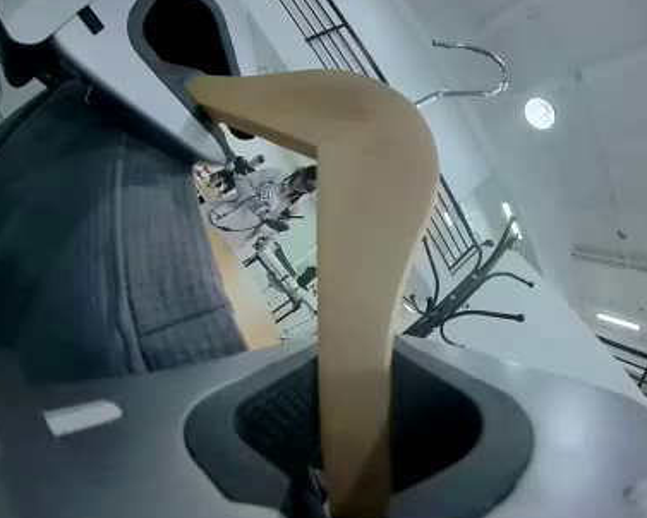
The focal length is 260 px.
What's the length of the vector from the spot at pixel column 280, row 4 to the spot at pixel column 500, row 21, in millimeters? Approx. 3787 mm
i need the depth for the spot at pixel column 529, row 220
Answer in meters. Approx. 4.292 m
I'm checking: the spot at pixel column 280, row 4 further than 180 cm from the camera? Yes
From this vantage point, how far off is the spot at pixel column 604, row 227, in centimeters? Approx. 307.1 cm
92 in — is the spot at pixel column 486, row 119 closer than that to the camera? No
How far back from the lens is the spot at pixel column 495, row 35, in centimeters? Approx. 262.0 cm
